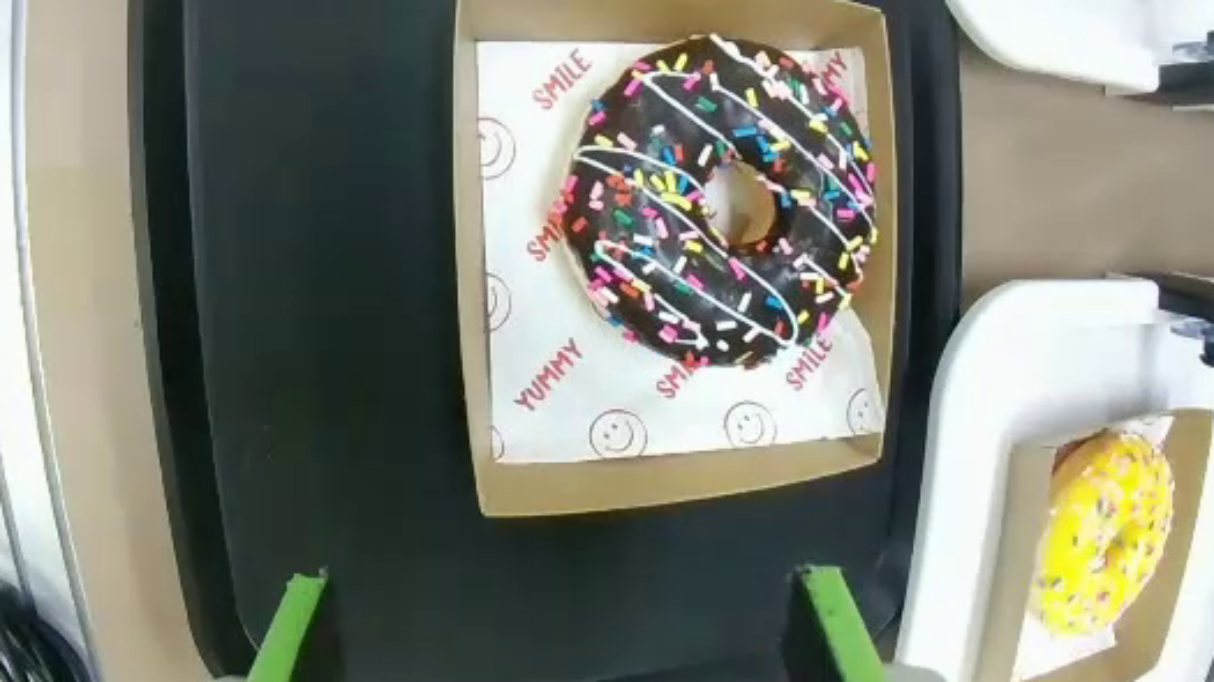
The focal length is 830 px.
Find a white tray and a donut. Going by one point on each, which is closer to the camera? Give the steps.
White tray: at (1053, 8), depth ≈ 26.8 cm
Donut: at (713, 100), depth ≈ 21.2 cm
Compare the depths: 21.2 < 26.8
Answer: donut
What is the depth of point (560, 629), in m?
0.273
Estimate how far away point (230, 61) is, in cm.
22.1
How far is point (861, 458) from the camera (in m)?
0.252
